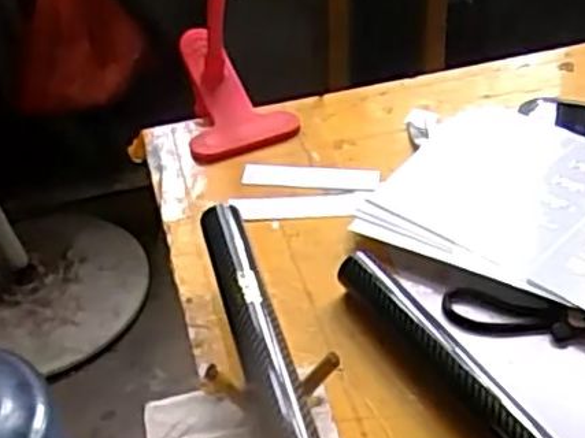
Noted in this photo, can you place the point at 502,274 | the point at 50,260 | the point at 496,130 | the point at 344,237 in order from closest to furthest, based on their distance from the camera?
1. the point at 502,274
2. the point at 344,237
3. the point at 496,130
4. the point at 50,260

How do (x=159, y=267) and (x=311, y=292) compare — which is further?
(x=159, y=267)

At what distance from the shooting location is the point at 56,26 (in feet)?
4.665

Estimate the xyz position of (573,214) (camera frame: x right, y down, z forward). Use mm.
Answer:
(155, -3, 431)

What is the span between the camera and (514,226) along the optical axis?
1.412 feet

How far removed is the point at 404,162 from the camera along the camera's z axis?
0.495 m

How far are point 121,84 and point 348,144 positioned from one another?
3.336 ft

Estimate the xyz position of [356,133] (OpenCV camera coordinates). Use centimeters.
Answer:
(4.3, -5.7, 52.9)

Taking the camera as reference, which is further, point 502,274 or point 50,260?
point 50,260

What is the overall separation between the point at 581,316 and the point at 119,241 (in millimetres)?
1205

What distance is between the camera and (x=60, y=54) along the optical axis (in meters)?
1.440

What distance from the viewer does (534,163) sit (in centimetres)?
46.7

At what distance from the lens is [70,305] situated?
1365 mm

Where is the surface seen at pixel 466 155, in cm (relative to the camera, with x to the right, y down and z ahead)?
(10.8, -4.0, 49.2)

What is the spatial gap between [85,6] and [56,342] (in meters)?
0.576

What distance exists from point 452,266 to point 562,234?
6.2 centimetres

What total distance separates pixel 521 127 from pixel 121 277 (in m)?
1.050

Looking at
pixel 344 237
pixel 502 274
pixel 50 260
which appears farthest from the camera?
pixel 50 260

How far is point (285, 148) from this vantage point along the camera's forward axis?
52.3 cm

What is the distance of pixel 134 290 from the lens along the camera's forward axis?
1419mm

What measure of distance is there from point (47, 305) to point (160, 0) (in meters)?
0.573

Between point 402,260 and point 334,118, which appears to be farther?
point 334,118

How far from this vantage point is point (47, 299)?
1374 millimetres
